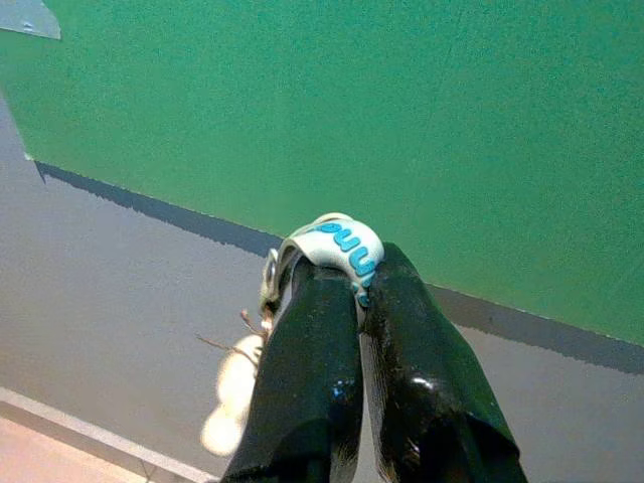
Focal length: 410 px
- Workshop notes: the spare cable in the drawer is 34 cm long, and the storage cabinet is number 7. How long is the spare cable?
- 34 cm
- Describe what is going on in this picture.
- A shiny black two-fingered gripper is holding a small strap, with a pale rounded ornament hanging beside it. Behind it is a wall that is green in the upper part and grey below. A strip of pinkish floor shows in the lower left corner.
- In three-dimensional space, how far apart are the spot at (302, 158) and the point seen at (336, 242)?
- 169 millimeters
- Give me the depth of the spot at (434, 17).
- 186 millimeters
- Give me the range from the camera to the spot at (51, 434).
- 785 millimeters
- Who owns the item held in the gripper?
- Can't tell from the photo.
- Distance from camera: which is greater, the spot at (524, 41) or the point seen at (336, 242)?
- the spot at (524, 41)
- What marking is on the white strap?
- It has raised blue lettering on it.
